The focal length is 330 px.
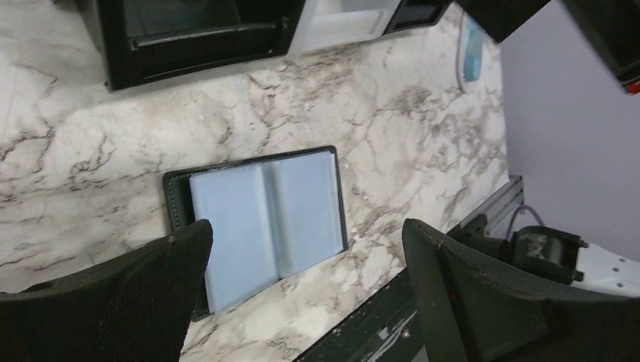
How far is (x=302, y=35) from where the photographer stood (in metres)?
0.229

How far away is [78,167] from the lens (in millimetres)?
178

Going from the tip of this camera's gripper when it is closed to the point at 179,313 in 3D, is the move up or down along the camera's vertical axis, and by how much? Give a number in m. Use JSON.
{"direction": "down", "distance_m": 0.026}

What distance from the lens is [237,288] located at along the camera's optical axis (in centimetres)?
23.1

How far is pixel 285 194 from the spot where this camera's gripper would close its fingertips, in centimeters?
11.7

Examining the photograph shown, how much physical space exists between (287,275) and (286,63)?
176mm

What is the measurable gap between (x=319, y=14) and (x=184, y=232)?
0.597 ft

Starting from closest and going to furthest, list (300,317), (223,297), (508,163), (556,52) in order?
(223,297) < (300,317) < (556,52) < (508,163)

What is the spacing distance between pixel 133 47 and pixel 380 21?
0.216 metres

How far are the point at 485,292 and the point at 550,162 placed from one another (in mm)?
722

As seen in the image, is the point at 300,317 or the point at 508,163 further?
the point at 508,163

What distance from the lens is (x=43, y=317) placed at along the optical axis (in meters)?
0.058

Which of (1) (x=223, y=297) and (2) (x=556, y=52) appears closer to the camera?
(1) (x=223, y=297)

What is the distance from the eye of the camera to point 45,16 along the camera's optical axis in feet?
0.547

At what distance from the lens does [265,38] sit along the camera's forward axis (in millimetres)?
211

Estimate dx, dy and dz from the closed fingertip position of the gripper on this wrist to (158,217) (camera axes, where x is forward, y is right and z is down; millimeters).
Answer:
(58, -98, 2)

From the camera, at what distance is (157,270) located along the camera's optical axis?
98 millimetres

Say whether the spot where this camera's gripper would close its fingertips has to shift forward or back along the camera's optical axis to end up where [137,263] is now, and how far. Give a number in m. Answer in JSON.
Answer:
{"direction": "back", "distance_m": 0.058}

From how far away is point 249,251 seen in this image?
0.240 m

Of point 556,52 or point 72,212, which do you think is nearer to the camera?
point 72,212

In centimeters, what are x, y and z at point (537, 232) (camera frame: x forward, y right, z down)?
(43.3, 28.7, 6.3)

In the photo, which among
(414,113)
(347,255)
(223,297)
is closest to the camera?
(223,297)

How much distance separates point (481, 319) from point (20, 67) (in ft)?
0.736

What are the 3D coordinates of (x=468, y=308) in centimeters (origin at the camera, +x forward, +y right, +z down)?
(8.5, 3.8, 3.2)

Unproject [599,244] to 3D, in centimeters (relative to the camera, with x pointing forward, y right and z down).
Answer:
(64.0, 54.6, 11.8)

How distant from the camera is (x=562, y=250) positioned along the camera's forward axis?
408mm
